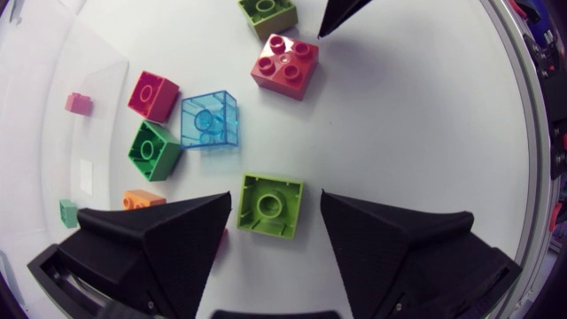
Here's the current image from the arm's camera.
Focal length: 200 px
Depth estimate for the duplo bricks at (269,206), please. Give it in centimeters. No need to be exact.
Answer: 11 centimeters
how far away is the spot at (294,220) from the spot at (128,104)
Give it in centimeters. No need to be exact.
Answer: 15 centimeters
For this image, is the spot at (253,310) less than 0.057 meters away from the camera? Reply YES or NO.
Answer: NO
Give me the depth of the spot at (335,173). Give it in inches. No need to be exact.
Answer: 5 inches
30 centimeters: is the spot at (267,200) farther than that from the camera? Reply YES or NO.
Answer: NO
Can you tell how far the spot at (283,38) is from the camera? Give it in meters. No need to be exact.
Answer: 0.11 meters
